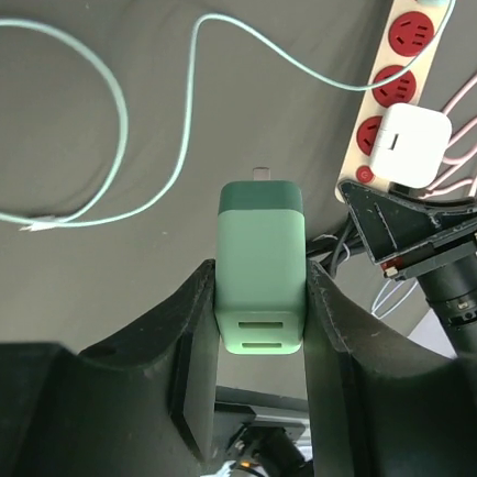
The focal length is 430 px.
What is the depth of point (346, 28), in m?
0.377
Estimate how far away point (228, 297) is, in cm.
11.7
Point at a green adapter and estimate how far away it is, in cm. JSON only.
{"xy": [261, 256], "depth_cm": 12.2}
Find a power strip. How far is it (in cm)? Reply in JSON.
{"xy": [412, 21], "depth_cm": 34.9}
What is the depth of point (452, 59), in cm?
49.7
